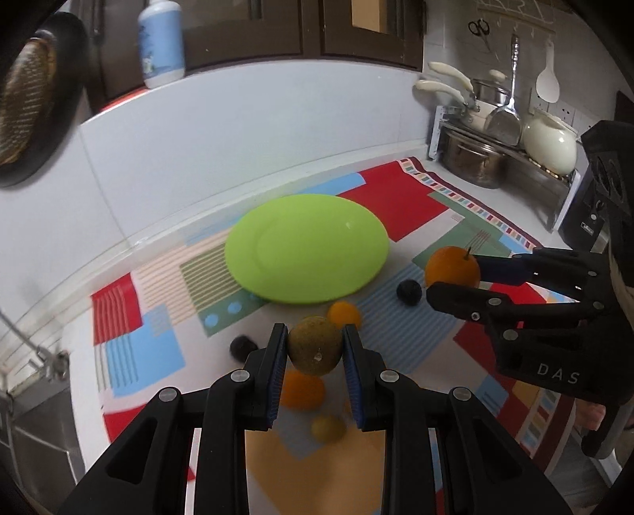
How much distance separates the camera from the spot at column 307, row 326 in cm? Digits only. 10.2
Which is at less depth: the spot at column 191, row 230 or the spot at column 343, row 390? spot at column 343, row 390
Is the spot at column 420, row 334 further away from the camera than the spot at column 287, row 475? Yes
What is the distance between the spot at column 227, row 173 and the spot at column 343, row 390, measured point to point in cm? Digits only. 32.3
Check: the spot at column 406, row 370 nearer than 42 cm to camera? Yes
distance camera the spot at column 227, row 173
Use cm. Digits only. 32.7
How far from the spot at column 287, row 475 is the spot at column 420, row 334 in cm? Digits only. 19.1
